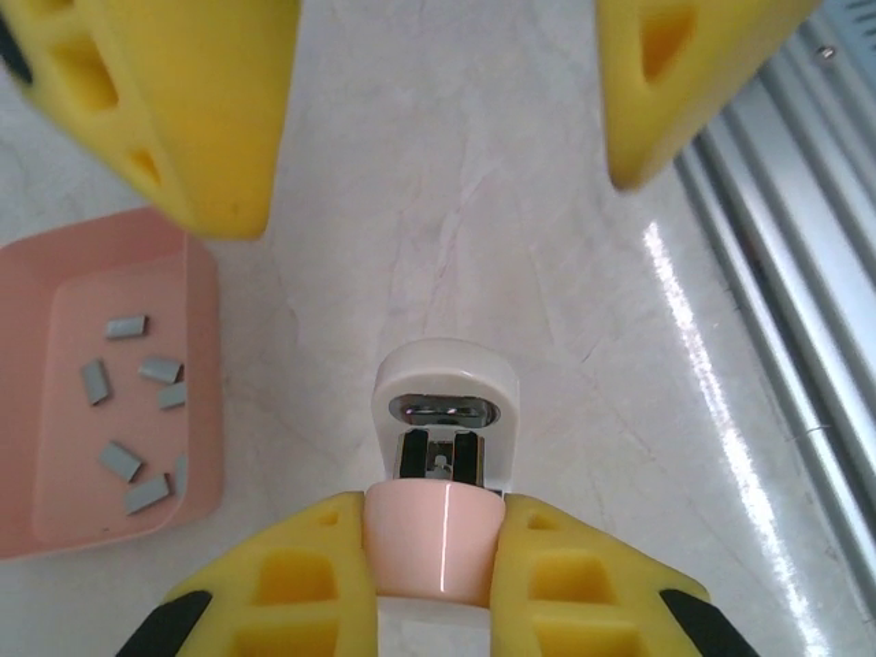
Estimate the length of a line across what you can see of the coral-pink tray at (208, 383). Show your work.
Physical size ≈ 18.4 cm
Edges: (112, 215), (112, 541)
Apparent size = 541 − 215 = 326 px
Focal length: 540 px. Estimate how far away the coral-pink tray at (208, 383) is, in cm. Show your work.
Distance = focal length × physical size ÷ apparent size = 540 × 18.4 ÷ 326 = 30.5 cm
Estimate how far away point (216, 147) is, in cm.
8.5
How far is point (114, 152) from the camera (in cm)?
8.0
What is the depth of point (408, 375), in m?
0.089
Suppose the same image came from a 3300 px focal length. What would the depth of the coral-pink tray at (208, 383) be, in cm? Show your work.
Distance = focal length × physical size ÷ apparent size = 3300 × 18.4 ÷ 326 = 186.3 cm
